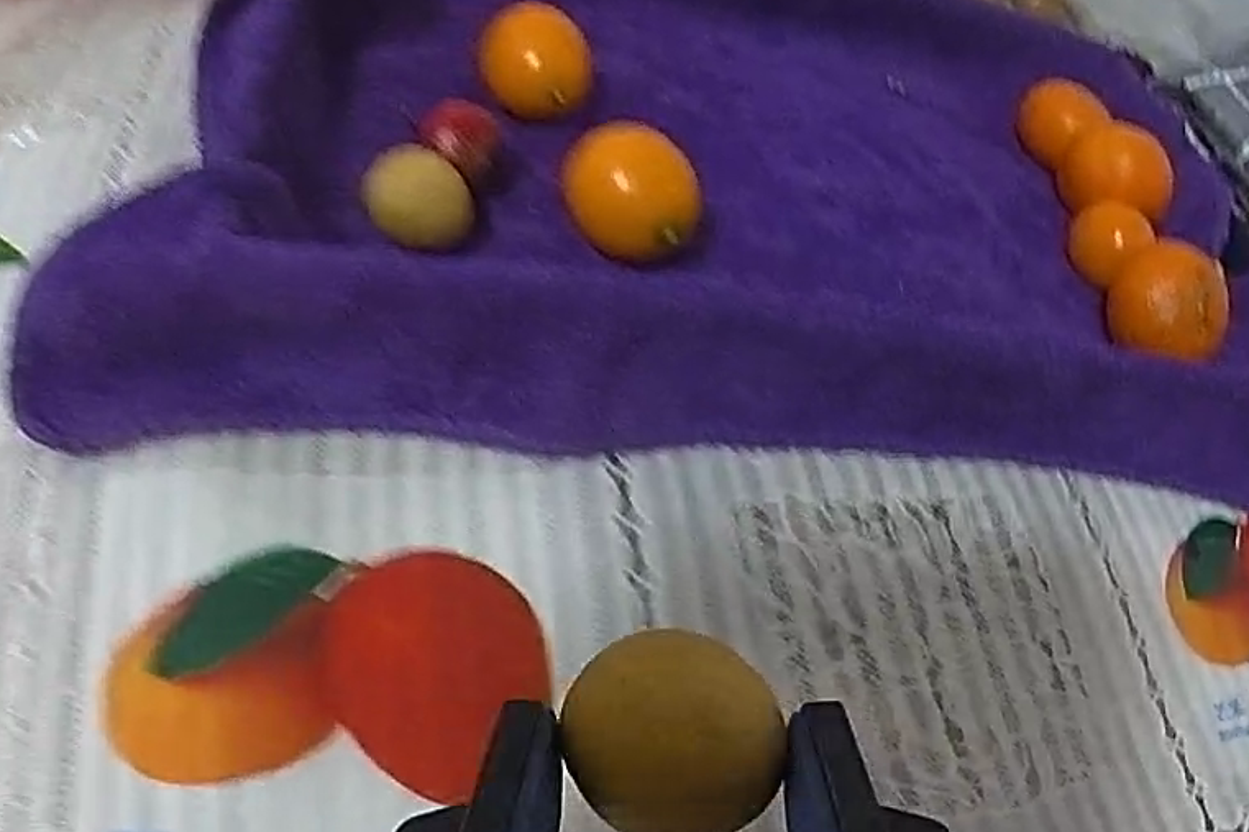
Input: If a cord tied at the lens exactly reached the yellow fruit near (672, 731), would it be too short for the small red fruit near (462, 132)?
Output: yes
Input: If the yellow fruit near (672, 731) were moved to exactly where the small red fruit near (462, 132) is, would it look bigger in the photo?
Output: no
